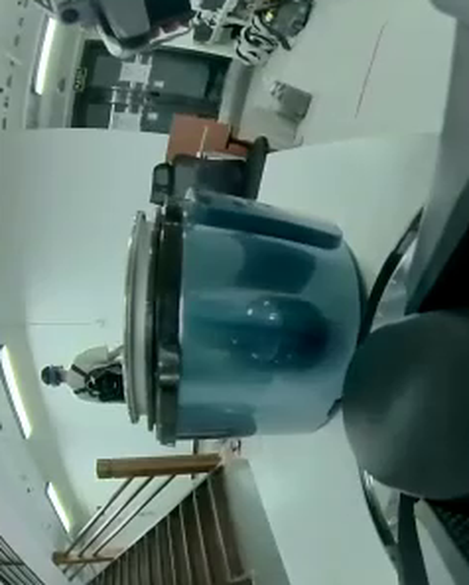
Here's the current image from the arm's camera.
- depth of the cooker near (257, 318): 0.228 meters
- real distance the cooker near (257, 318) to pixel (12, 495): 4.462 meters
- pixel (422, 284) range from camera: 0.087 meters
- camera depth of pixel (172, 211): 0.248 meters
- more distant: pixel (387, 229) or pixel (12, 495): Pixel (12, 495)
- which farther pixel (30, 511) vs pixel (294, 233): Pixel (30, 511)
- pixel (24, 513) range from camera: 2.859 meters
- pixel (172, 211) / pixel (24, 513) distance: 4.747 meters
